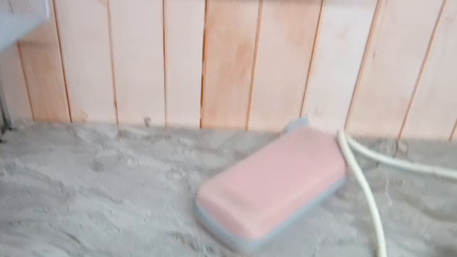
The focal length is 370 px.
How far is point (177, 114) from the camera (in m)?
0.474
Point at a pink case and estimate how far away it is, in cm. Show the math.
Position in the image: (257, 195)
Edge pixels: (252, 154), (293, 220)
Size in pixels = √((293 − 252)² + (220 − 154)²) = 78 px
Real size ≈ 6.7 cm
Depth = focal length × real size ÷ size in pixels = 370 × 6.7 ÷ 78 = 31.8 cm
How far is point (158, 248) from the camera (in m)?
0.307
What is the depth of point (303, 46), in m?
0.433
